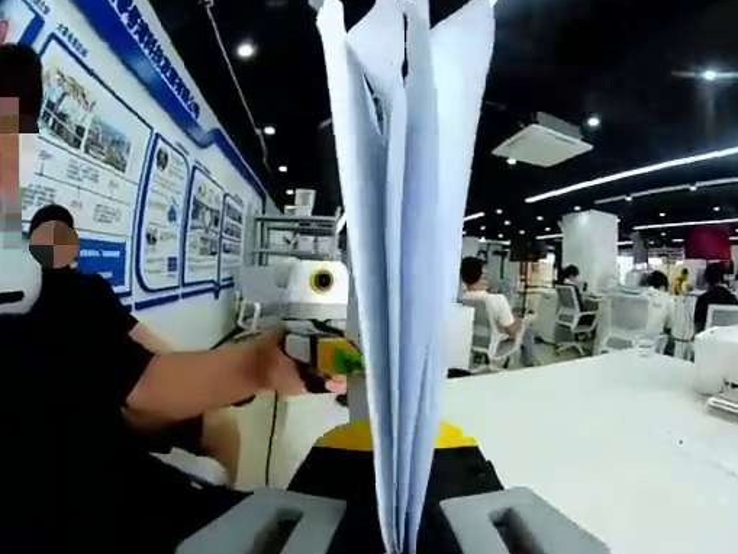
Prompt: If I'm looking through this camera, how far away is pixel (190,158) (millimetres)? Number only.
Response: 2219

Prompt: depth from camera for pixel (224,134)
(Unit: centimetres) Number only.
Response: 291.7

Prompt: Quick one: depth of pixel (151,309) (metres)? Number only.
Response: 1.756

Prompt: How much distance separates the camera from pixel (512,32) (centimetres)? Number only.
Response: 161.8

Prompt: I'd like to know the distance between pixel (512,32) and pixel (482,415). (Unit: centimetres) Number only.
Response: 261.1

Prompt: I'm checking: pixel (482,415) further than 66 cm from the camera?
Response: No.

